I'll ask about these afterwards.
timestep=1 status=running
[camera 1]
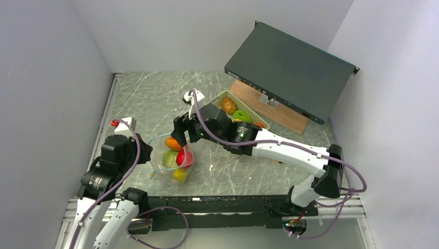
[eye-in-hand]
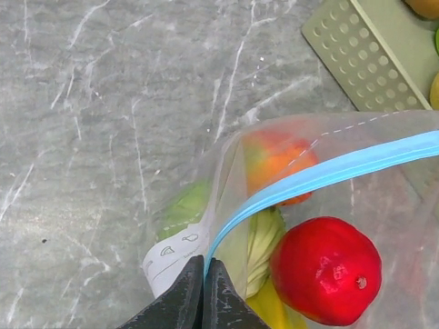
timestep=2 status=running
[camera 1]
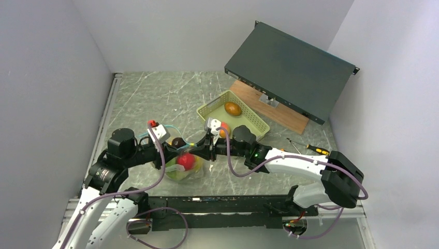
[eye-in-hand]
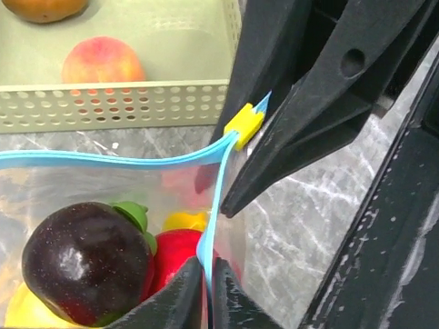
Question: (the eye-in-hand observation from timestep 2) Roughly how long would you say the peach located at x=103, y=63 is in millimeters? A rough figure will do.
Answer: Roughly 69 mm.

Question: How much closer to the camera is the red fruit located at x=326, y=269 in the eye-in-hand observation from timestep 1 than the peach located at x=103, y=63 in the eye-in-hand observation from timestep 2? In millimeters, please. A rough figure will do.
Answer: 117 mm.

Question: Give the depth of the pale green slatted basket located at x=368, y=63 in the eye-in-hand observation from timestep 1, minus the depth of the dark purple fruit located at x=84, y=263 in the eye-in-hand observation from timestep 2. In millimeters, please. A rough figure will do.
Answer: 182 mm.

